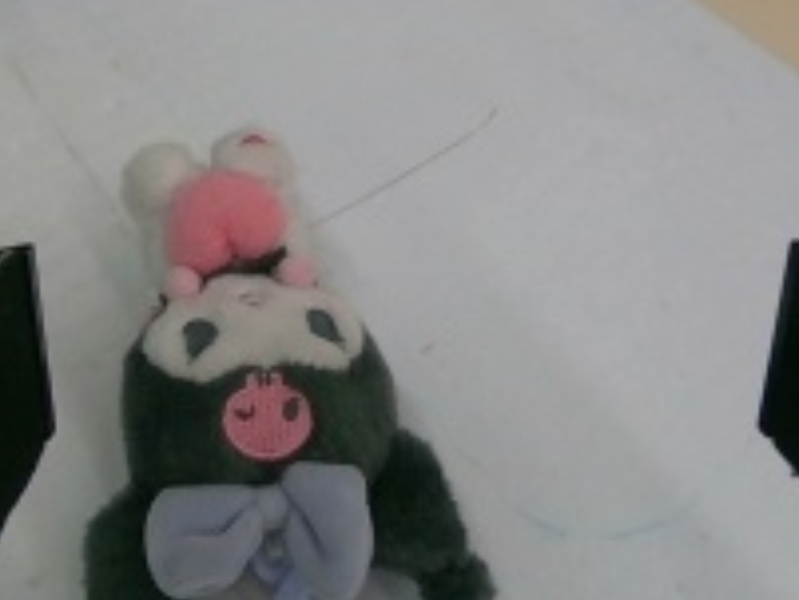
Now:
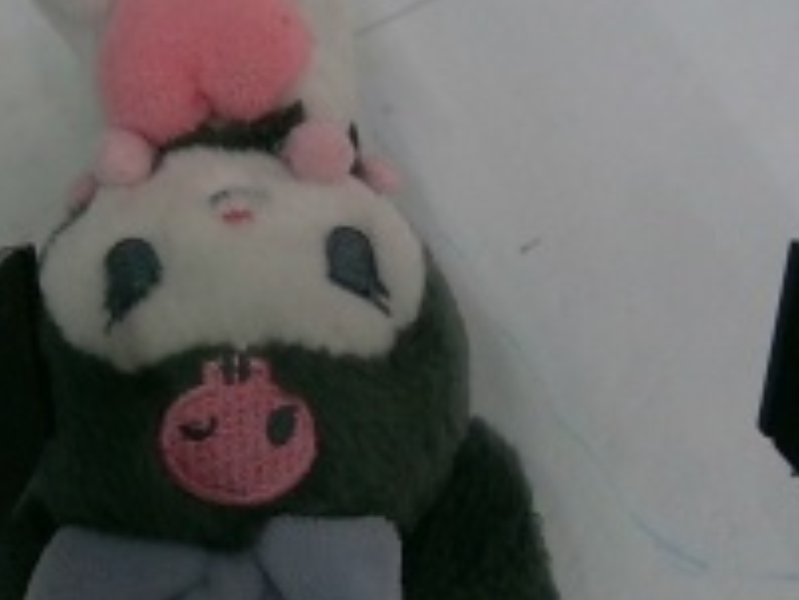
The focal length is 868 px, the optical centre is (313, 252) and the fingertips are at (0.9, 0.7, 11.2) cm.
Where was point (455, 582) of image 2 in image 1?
[400, 513]
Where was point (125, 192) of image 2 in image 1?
[189, 299]
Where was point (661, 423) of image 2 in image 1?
[525, 449]
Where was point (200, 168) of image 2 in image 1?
[230, 284]
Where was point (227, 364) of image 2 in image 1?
[259, 376]
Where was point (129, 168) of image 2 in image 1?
[190, 286]
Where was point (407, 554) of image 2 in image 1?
[370, 492]
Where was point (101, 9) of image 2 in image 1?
[168, 203]
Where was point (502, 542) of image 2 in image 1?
[427, 489]
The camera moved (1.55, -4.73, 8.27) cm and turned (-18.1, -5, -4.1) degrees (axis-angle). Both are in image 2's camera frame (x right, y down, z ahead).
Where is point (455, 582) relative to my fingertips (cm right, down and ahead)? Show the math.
Match in image 1: (400, 513)
Lens distortion: small
Corrected for the turn = (400, 513) rotated by (18.1, 5, 4.1) degrees = (464, 241)
Disparity in y = 241 - 582 = -341 px
Pixels from centre = 241 - 252 = -11 px
Depth = (focal length × move down - pixels from centre × move ahead) / disparity = (868 × (-4.73) - (-11) × 8.27) / (-341) = (-4105.64 - (-90.97)) / (-341) = -4014.67 / (-341) = 11.8 cm
Right of the camera = (x - centre x) × depth / focal length = (455 - 313) × 11.8 / 868 = 1.9 cm
Down from the camera = (y - centre y) × depth / focal length = (582 - 252) × 11.8 / 868 = 4.5 cm
Offset = (right, down, depth) - fingertips = (1.9, 4.5, 11.8) - (0.9, 0.7, 11.2) = (1.0, 3.8, 0.6) cm
Between the fingers? no
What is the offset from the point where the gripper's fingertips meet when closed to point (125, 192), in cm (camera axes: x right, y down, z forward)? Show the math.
Match in image 1: (189, 299)
Lens distortion: small
Corrected for the turn = (189, 299) rotated by (18.1, 5, 4.1) degrees = (270, 14)
Disparity in y = 14 - 192 = -178 px
Pixels from centre = 14 - 252 = -238 px
Depth = (focal length × move down - pixels from centre × move ahead) / disparity = (868 × (-4.73) - (-238) × 8.27) / (-178) = (-4105.64 - (-1968.26)) / (-178) = -2137.38 / (-178) = 12.0 cm
Right of the camera = (x - centre x) × depth / focal length = (125 - 313) × 12.0 / 868 = -2.6 cm
Down from the camera = (y - centre y) × depth / focal length = (192 - 252) × 12.0 / 868 = -0.8 cm
Offset = (right, down, depth) - fingertips = (-2.6, -0.8, 12.0) - (0.9, 0.7, 11.2) = (-3.5, -1.5, 0.8) cm
Between the fingers? maybe
